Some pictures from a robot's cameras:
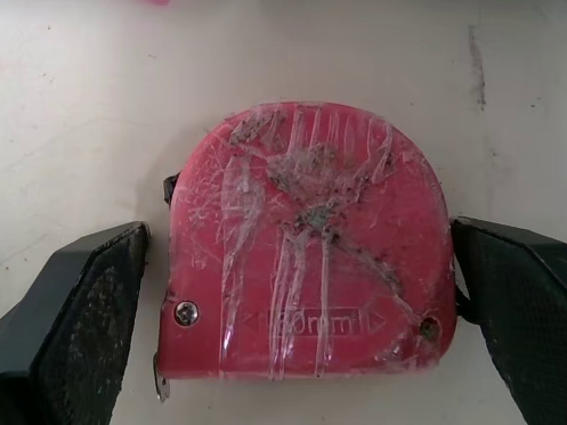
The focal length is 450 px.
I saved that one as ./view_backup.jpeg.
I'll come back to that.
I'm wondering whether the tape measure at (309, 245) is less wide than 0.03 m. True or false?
false
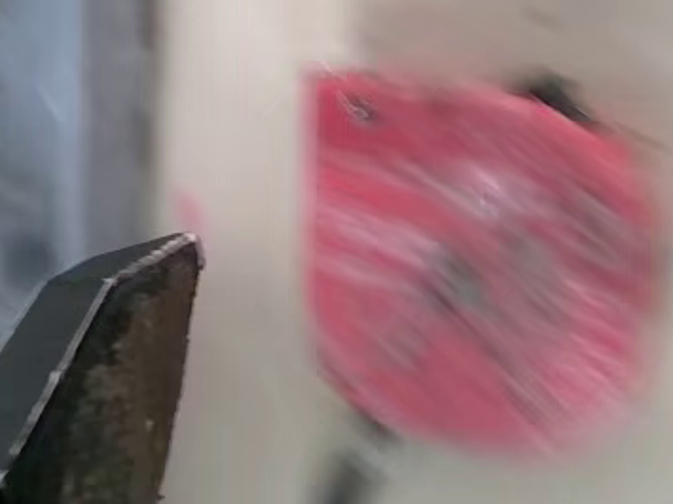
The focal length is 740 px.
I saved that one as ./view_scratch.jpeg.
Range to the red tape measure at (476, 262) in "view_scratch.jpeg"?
0.104 m
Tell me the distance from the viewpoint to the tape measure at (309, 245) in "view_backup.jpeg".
0.084 m
